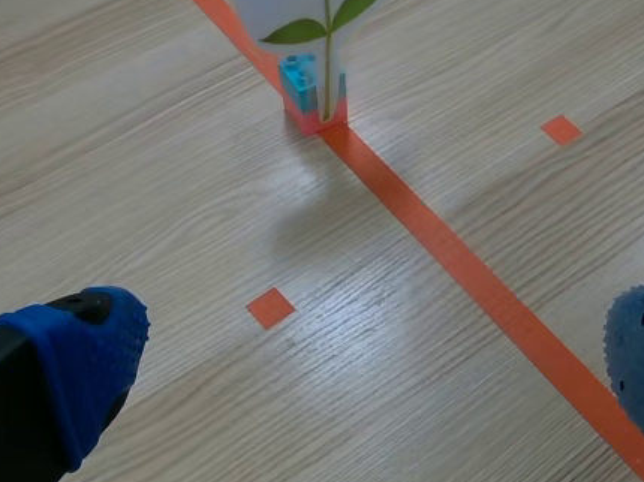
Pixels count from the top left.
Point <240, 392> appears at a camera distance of 30.1 cm.
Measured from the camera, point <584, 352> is 29.5 cm away.
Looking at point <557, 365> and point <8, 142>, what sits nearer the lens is point <557, 365>.
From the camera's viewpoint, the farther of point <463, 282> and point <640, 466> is point <463, 282>.
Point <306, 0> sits 30.5 cm from the camera.
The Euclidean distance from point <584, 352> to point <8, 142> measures 39.0 cm.
